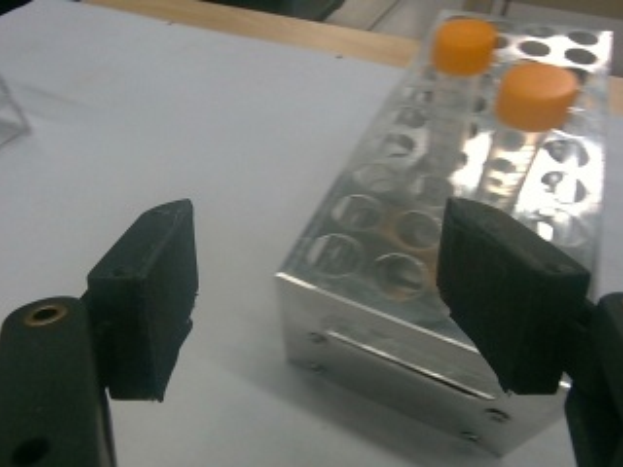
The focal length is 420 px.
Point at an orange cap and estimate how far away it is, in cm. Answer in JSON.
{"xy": [538, 86], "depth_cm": 12.0}
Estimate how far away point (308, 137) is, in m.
0.318
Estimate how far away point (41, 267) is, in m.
0.249
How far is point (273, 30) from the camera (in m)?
0.477
